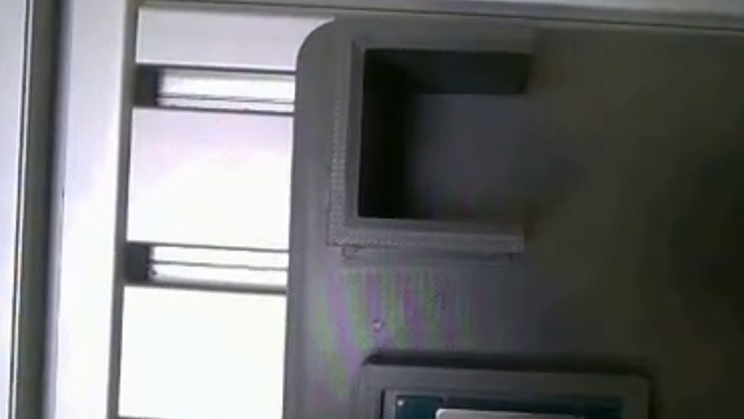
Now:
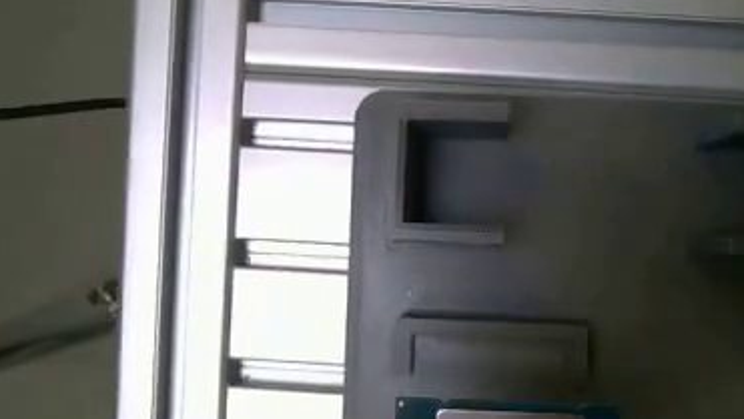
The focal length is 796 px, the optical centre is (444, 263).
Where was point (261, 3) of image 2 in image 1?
out of view
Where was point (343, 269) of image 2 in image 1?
[281, 286]
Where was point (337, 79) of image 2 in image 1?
[277, 7]
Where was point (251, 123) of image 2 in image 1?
[151, 73]
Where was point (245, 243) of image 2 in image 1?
[145, 249]
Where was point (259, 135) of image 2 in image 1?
[164, 91]
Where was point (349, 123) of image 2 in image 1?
[291, 72]
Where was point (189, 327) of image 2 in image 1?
[63, 369]
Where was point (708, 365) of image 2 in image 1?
out of view
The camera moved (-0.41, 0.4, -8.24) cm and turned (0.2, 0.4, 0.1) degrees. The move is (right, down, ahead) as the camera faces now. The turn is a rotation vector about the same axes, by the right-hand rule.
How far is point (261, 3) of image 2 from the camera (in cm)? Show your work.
In image 1: out of view, so can't triangulate
Depth ~ 25.8 cm
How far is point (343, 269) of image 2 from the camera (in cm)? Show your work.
In image 1: (281, 286)
Lens distortion: small
With the camera's turn undone = (281, 286) rotated by (-0.2, -0.4, -0.1) degrees = (275, 289)
Parallax in x = 275 - 343 = -68 px
Pixels from centre = 275 - 444 = -169 px
Depth = (focal length * move right - pixels from centre * move ahead) / parallax = (796 * (-0.41) - (-169) * (-8.24)) / (-68) = (-326.36 - 1392.56) / (-68) = -1718.92 / (-68) = 25.3 cm
